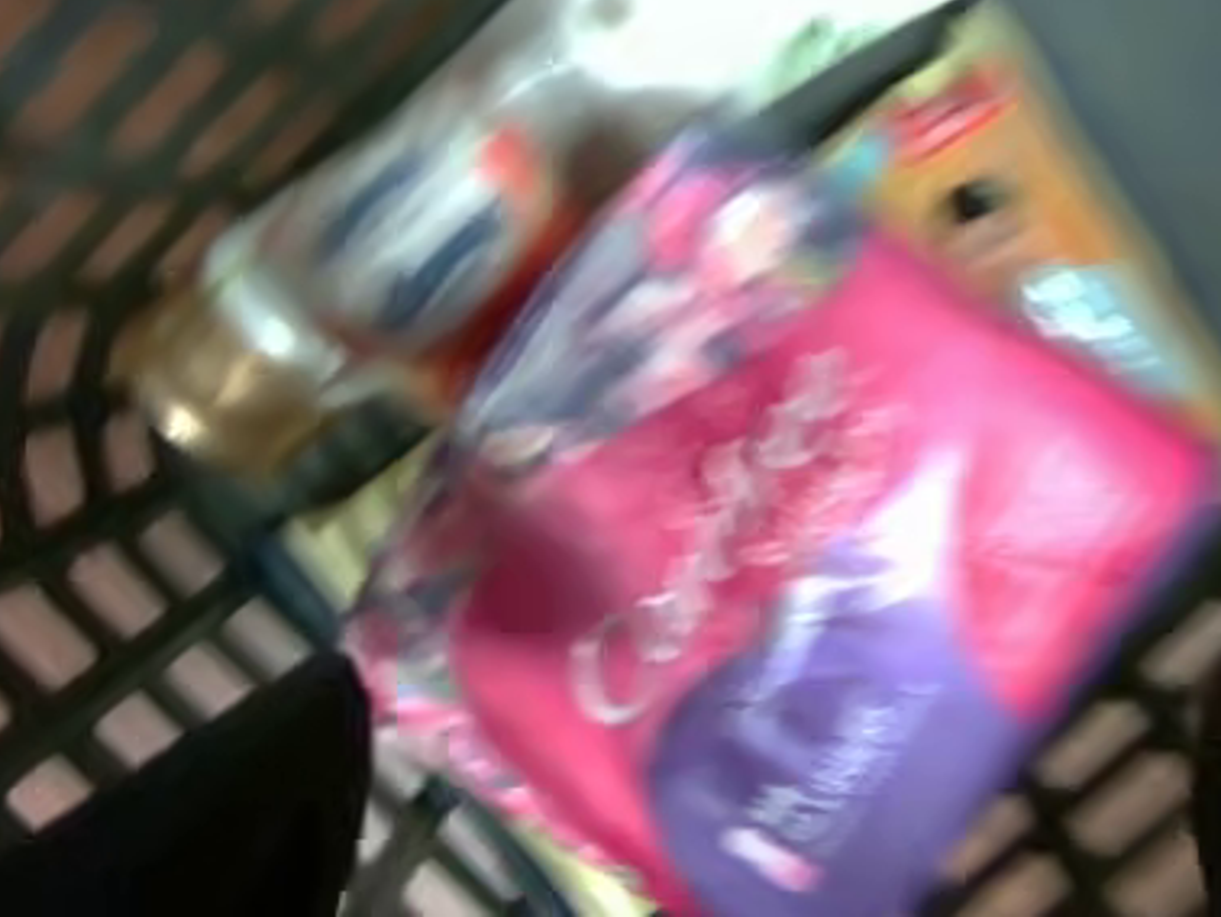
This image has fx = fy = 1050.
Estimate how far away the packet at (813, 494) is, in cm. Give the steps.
Physical size ≈ 11.8 cm
Opposite edges: (576, 850), (953, 286)
Apparent size = √((953 - 576)² + (850 - 286)²) = 678 px
Depth = focal length × physical size / apparent size = 1050 × 11.8 / 678 = 18.3 cm
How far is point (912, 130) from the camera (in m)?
0.242
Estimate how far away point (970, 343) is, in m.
0.181
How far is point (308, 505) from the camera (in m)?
0.265
